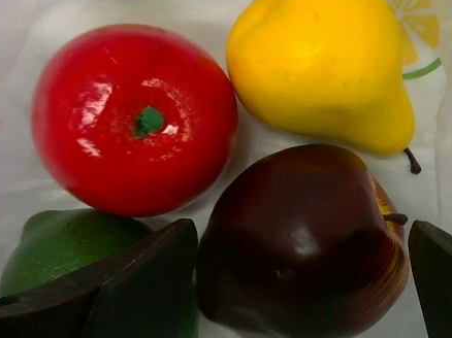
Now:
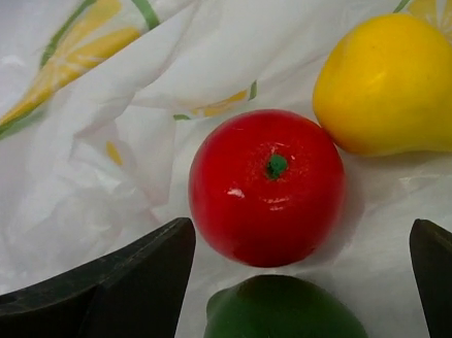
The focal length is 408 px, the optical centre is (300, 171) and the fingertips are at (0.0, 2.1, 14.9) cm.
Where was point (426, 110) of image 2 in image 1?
[344, 114]
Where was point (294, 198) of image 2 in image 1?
[161, 165]
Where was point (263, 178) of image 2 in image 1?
[126, 133]
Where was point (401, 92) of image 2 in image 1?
[326, 85]
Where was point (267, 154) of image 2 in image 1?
[141, 103]
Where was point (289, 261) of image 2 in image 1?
[138, 215]
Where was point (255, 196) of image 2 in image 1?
[110, 151]
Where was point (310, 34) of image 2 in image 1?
out of view
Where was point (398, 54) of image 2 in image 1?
[341, 38]
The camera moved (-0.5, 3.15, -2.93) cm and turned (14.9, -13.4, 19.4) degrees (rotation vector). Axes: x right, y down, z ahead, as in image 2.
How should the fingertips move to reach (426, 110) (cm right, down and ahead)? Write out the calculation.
Same point in image 1: (344, 114)
Lens distortion: small
Corrected for the turn = (344, 114) rotated by (-14.9, 13.4, -19.4) degrees = (438, 190)
Parallax in y = 190 - 110 = 80 px
Pixels from centre = 190 - 171 = 19 px
Depth = (focal length * move down - pixels from centre * move ahead) / parallax = (408 * 3.15 - 19 * (-2.93)) / 80 = (1285.2 - (-55.67)) / 80 = 1340.87 / 80 = 16.8 cm
Right of the camera = (x - centre x) * depth / focal length = (426 - 300) * 16.8 / 408 = 5.2 cm
Down from the camera = (y - centre y) * depth / focal length = (110 - 171) * 16.8 / 408 = -2.5 cm
From the fingertips = (right, down, depth) - fingertips = (5.2, -2.5, 16.8) - (0.0, 2.1, 14.9) = (5.2, -4.6, 1.9) cm
Is that point where the fingertips would close? no
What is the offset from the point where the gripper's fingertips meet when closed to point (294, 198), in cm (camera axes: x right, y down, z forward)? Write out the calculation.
Same point in image 1: (161, 165)
Lens distortion: small
Corrected for the turn = (161, 165) rotated by (-14.9, 13.4, -19.4) degrees = (280, 300)
Parallax in y = 300 - 198 = 102 px
Pixels from centre = 300 - 171 = 129 px
Depth = (focal length * move down - pixels from centre * move ahead) / parallax = (408 * 3.15 - 129 * (-2.93)) / 102 = (1285.2 - (-377.97)) / 102 = 1663.17 / 102 = 16.3 cm
Right of the camera = (x - centre x) * depth / focal length = (294 - 300) * 16.3 / 408 = -0.2 cm
Down from the camera = (y - centre y) * depth / focal length = (198 - 171) * 16.3 / 408 = 1.1 cm
From the fingertips = (right, down, depth) - fingertips = (-0.2, 1.1, 16.3) - (0.0, 2.1, 14.9) = (-0.2, -1.0, 1.4) cm
Is that point where the fingertips would close? no
